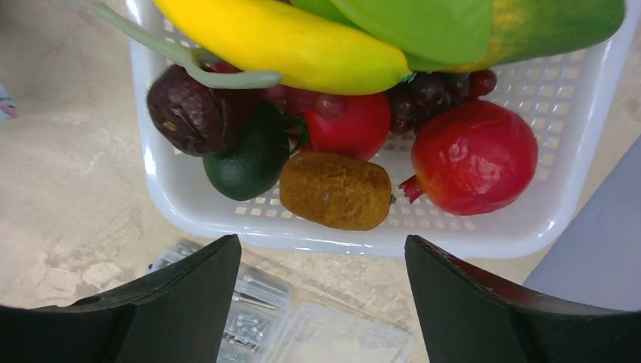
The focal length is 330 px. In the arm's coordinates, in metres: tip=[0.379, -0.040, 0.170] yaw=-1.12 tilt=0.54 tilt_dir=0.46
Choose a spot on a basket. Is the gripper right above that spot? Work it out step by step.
Basket: at (557, 88)
Spot straight below the gripper: (323, 215)
Gap right in the image ≈ 0.145 m
Gap up in the image ≈ 0.069 m
Image right, in the arm's axes = (cos(yaw), sin(yaw)) = (cos(-1.12), sin(-1.12)) = (0.436, -0.900)
Image up, in the arm's axes = (-sin(yaw), cos(yaw)) = (0.900, 0.436)
Move = gap right × image right + gap up × image up = 0.145 × (0.436, -0.900) + 0.069 × (0.900, 0.436) = (0.125, -0.100) m
New position = tip + move = (0.379, -0.040) + (0.125, -0.100) = (0.504, -0.140) m
Length of the move = √(0.125² + (-0.100)²) = 0.160 m
Lined up (within 0.02 m)? 0.160 ≥ 0.02, so no
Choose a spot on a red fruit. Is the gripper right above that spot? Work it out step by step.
Red fruit: at (475, 149)
Spot straight below the gripper: (323, 215)
Gap right in the image ≈ 0.088 m
Gap up in the image ≈ 0.034 m
Image right, in the arm's axes = (cos(yaw), sin(yaw)) = (cos(-1.12), sin(-1.12)) = (0.436, -0.900)
Image up, in the arm's axes = (-sin(yaw), cos(yaw)) = (0.900, 0.436)
Move = gap right × image right + gap up × image up = 0.088 × (0.436, -0.900) + 0.034 × (0.900, 0.436) = (0.069, -0.064) m
New position = tip + move = (0.379, -0.040) + (0.069, -0.064) = (0.448, -0.104) m
Length of the move = √(0.069² + (-0.064)²) = 0.094 m
Lined up (within 0.02 m)? 0.094 ≥ 0.02, so no
